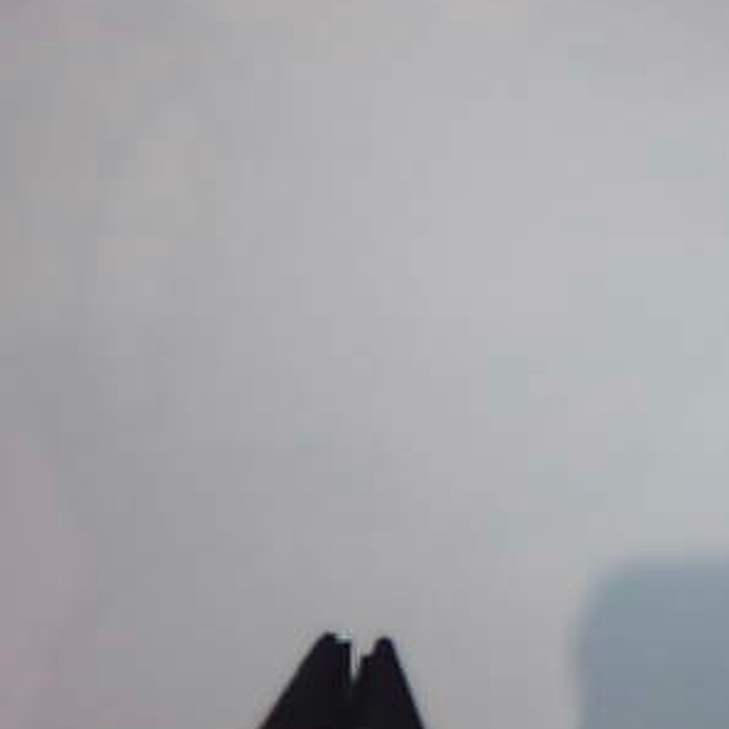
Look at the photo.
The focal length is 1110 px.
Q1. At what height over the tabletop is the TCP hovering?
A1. approximately 15.9 cm

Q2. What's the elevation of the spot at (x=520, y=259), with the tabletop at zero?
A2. approximately 0.0 cm

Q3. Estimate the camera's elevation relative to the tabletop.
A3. approximately 25.4 cm

